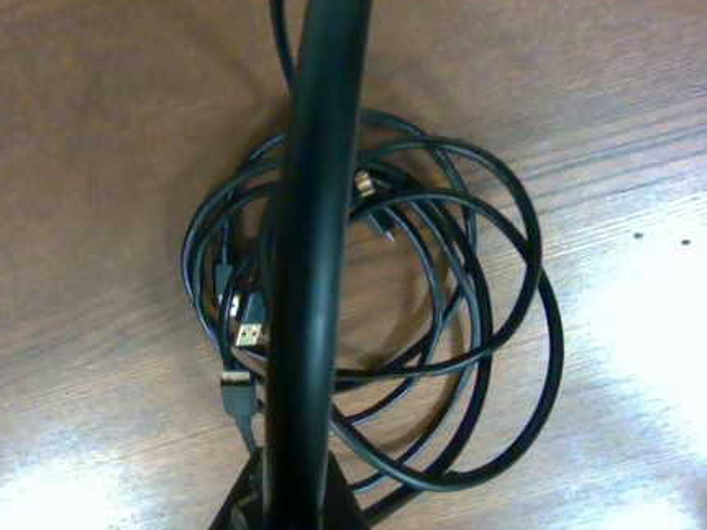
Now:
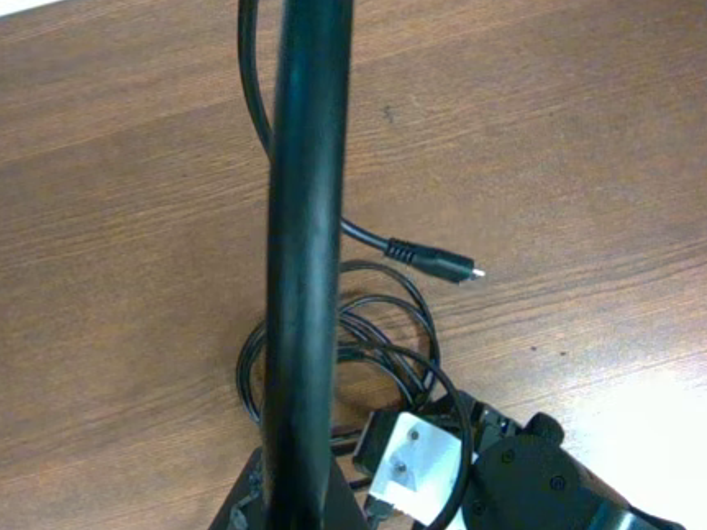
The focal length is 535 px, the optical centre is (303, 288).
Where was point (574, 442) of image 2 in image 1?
[672, 373]
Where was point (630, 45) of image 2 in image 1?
out of view
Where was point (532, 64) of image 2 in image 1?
out of view
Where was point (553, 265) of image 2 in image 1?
[706, 83]
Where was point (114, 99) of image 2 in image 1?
out of view
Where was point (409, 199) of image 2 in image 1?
out of view
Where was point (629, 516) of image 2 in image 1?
moved
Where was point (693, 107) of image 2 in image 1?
out of view
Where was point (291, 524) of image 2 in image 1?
on the gripper
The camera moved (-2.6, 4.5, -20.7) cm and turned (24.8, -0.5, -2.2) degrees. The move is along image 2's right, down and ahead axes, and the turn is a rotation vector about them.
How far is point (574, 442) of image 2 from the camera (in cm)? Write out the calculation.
In image 1: (672, 373)
Lens distortion: small
Corrected for the turn = (672, 373) rotated by (-24.8, 0.5, 2.2) degrees = (744, 667)
Shift in y = 667 − 442 = 225 px
Pixels from centre = 667 − 288 = 379 px
Depth = (focal length × move down − pixels from centre × move ahead) ÷ shift = (535 × 4.5 − 379 × (-20.7)) ÷ 225 = (2407.5 − (-7845.3)) ÷ 225 = 10252.8 ÷ 225 = 45.6 cm
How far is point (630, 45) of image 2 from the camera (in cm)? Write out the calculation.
In image 1: out of view, so can't triangulate
Depth by eye ≈ 50.8 cm
